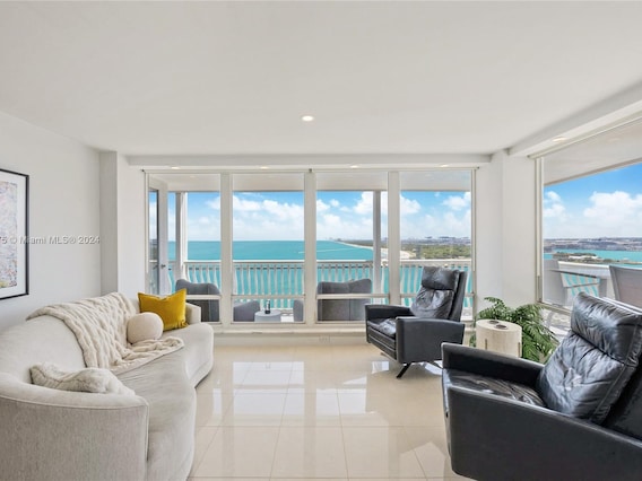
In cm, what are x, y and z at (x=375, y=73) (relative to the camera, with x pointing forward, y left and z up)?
(203, -35, 106)

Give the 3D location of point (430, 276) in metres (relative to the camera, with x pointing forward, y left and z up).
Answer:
(3.91, -1.33, -0.43)

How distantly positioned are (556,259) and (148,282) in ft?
16.8

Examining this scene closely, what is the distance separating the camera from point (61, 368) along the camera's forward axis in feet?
6.25

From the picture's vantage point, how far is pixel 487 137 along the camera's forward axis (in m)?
3.37

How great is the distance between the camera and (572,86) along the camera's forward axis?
2.25 m

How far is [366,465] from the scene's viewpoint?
201cm

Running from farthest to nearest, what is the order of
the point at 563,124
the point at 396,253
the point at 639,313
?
1. the point at 396,253
2. the point at 563,124
3. the point at 639,313

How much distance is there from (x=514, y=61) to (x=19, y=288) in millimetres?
4097

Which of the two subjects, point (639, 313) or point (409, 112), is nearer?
point (639, 313)

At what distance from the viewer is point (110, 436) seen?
1.44m

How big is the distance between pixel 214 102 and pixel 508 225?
11.4 feet

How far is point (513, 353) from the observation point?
2.82m

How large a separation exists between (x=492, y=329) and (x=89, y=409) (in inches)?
116

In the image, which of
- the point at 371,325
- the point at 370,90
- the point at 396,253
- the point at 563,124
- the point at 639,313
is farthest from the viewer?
the point at 396,253

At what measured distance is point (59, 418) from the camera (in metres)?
1.41

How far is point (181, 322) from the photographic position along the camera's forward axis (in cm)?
334

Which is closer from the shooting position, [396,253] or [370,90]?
[370,90]

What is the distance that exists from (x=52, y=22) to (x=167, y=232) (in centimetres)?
332

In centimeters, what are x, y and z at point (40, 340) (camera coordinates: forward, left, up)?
(200, 178, -63)

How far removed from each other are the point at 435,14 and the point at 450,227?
11.0ft

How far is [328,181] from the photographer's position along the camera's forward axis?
14.7 ft

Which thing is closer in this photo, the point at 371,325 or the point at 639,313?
the point at 639,313
